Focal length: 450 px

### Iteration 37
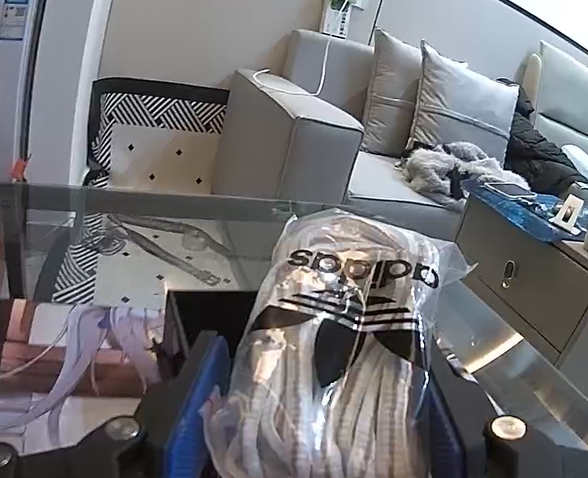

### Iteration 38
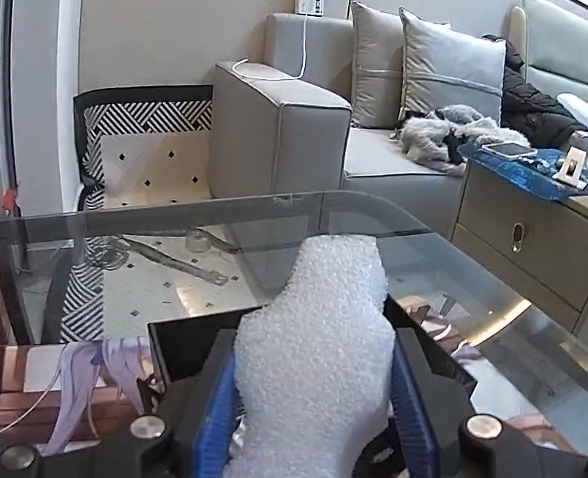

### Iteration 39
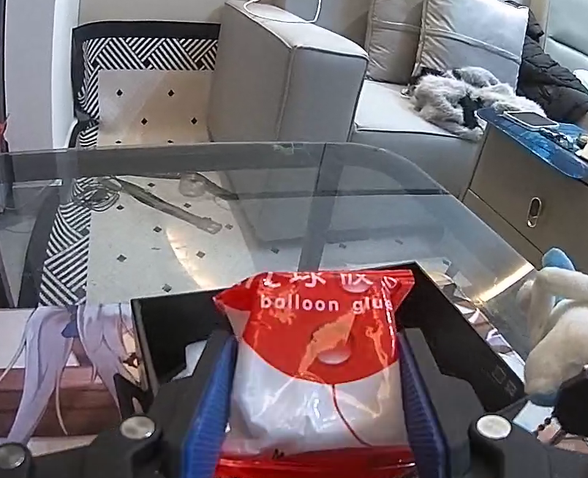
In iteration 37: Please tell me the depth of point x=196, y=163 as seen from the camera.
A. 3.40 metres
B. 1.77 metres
B. 1.77 metres
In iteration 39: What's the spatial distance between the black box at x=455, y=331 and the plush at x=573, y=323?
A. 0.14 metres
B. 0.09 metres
A. 0.14 metres
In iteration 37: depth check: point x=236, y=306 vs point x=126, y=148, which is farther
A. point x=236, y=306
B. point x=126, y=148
B. point x=126, y=148
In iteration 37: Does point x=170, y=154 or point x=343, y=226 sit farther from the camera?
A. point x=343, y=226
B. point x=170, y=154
B. point x=170, y=154
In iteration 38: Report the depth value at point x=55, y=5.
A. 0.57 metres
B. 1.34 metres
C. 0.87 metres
C. 0.87 metres
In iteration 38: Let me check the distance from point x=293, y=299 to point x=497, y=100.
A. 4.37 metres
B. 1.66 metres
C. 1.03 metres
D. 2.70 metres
B. 1.66 metres
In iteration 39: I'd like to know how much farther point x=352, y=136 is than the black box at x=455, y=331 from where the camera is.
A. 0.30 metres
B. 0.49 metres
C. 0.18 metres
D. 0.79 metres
D. 0.79 metres
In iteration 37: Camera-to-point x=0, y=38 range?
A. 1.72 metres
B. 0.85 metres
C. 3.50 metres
B. 0.85 metres
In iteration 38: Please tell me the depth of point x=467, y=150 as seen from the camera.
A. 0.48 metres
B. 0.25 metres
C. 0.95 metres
C. 0.95 metres
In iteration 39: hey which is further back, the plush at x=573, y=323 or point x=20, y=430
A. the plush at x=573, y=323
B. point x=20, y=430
B. point x=20, y=430
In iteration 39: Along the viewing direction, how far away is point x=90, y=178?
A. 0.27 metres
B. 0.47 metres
B. 0.47 metres
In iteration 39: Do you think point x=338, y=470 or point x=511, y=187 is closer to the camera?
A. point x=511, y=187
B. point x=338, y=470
B. point x=338, y=470
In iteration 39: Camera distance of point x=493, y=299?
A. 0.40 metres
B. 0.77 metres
A. 0.40 metres
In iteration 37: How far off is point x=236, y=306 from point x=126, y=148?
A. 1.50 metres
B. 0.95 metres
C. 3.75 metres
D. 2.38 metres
A. 1.50 metres
